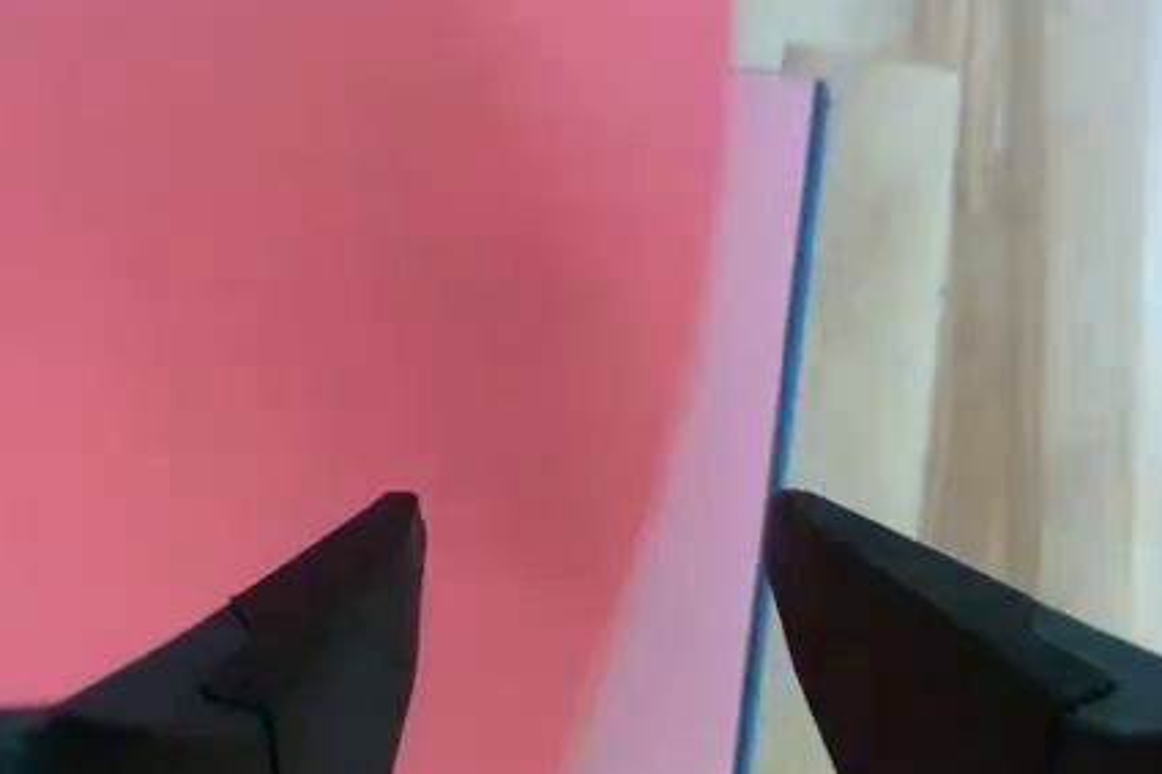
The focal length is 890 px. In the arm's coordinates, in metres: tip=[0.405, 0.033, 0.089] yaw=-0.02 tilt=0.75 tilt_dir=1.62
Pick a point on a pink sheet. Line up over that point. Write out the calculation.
Pink sheet: at (698, 679)
Where the gripper would land: (598, 626)
Gap right in the image ≈ 0.020 m
Gap up in the image ≈ -0.011 m
Image right, in the arm's axes = (cos(yaw), sin(yaw)) = (cos(-0.02), sin(-0.02)) = (1.000, -0.020)
Image up, in the arm's axes = (-sin(yaw), cos(yaw)) = (0.020, 1.000)
Move = gap right · image right + gap up · image up = 0.020 · (1.000, -0.020) + (-0.011) · (0.020, 1.000) = (0.020, -0.011) m
New position = tip + move = (0.405, 0.033) + (0.020, -0.011) = (0.425, 0.022) m
Length of the move = √(0.020² + (-0.011)²) = 0.023 m
Lined up before the move (within 0.02 m)? 0.023 ≥ 0.02, so no
